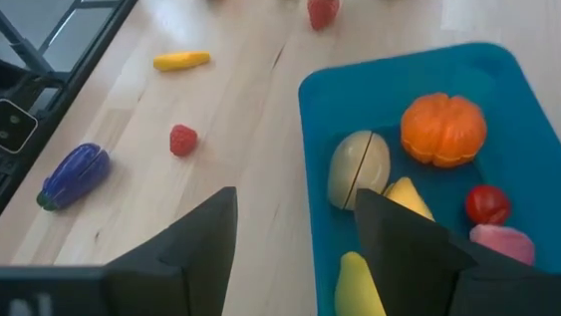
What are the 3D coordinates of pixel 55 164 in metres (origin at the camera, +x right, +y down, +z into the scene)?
(-0.237, 0.007, 0.328)

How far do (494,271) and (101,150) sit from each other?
12.33 inches

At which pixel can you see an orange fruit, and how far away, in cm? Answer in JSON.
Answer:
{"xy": [443, 129], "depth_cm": 21.1}

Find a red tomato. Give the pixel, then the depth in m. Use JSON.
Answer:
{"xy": [486, 202], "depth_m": 0.208}

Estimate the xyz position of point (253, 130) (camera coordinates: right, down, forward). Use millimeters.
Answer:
(-25, -25, 296)

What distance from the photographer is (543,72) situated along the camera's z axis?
26.8 centimetres

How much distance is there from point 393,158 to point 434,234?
184mm

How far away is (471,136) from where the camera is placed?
0.208m

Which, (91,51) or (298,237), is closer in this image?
(298,237)

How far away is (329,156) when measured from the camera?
0.255m

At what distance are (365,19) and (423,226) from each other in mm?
305

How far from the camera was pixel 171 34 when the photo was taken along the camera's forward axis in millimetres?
392

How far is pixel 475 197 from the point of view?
0.697 ft

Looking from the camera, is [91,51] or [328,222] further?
[91,51]

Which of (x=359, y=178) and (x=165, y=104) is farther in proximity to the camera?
(x=165, y=104)

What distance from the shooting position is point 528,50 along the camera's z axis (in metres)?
0.280

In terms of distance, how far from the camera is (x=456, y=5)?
0.320 meters

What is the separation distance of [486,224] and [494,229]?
1.2 centimetres

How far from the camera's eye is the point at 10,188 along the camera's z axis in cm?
32.3
